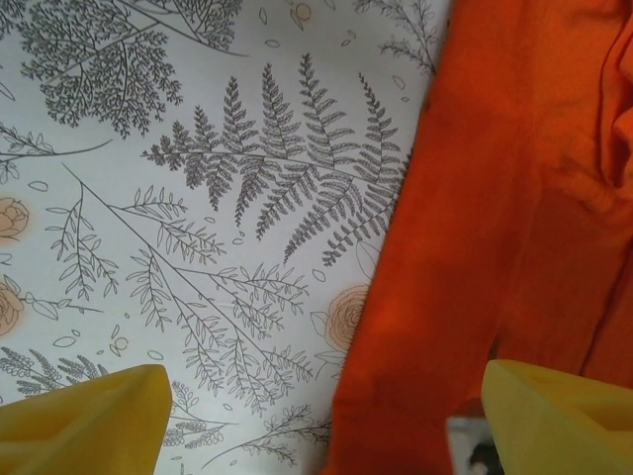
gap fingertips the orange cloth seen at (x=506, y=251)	17.6 cm.
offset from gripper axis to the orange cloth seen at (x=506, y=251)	10.9 cm to the right / 3.5 cm down.
